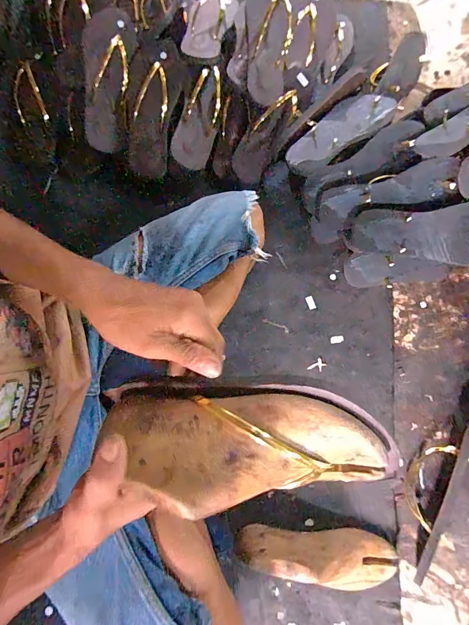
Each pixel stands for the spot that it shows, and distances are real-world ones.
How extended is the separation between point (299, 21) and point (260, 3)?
0.292ft

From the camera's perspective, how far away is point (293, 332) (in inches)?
24.46

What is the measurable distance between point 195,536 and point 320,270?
47.9cm

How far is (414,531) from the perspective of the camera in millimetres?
556

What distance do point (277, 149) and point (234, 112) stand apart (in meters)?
0.112

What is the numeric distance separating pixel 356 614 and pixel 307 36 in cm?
103.0

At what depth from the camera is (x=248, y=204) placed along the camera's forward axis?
53.0 cm

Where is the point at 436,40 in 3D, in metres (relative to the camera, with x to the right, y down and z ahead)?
(0.459, -0.618, 0.766)

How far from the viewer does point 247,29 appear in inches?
24.78

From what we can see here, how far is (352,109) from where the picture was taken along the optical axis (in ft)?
2.056

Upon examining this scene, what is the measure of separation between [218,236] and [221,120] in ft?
0.979

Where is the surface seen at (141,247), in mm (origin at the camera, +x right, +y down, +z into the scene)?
(-139, -98, 506)

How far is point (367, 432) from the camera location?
269mm

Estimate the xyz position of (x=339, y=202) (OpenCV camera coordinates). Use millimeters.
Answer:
(184, -193, 591)

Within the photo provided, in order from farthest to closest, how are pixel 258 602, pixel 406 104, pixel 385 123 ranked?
pixel 406 104
pixel 385 123
pixel 258 602

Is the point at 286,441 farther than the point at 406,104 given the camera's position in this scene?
No

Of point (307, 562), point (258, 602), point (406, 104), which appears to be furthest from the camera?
point (406, 104)

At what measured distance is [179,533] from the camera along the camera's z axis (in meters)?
0.448

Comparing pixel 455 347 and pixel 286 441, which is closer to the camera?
pixel 286 441

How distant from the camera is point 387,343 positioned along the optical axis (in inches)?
24.44

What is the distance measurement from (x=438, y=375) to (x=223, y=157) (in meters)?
0.582

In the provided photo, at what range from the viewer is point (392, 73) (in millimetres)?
737
